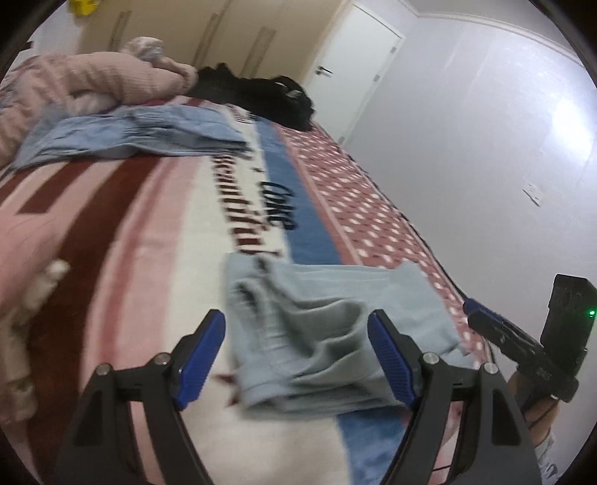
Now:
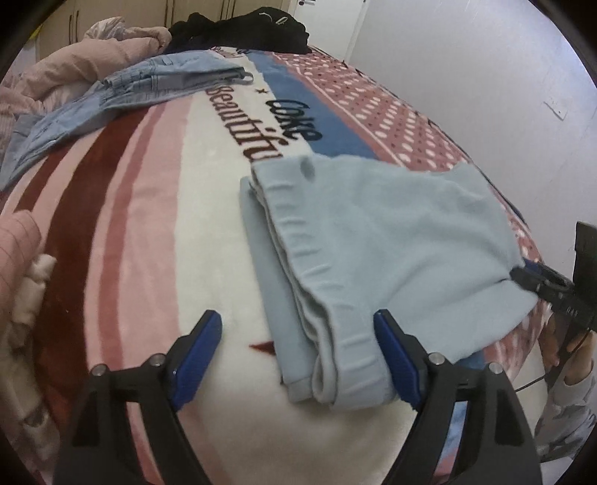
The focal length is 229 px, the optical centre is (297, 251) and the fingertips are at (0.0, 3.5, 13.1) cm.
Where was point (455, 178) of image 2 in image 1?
[401, 274]
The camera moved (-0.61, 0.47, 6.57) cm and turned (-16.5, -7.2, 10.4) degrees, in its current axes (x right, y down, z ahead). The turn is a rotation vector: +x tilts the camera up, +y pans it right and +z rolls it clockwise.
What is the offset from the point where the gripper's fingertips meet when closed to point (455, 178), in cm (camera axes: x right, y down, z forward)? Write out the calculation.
In image 1: (401, 274)
Lens distortion: too large to triangulate
Estimated depth ≈ 21.8 cm
Right of the camera ≈ 19.2 cm
Down from the camera ≈ -8.9 cm
Offset = (right, down, depth) - fingertips = (19.2, -8.9, 21.8) - (0.0, 3.5, 13.1) = (19.2, -12.4, 8.7) cm
Between the fingers? no
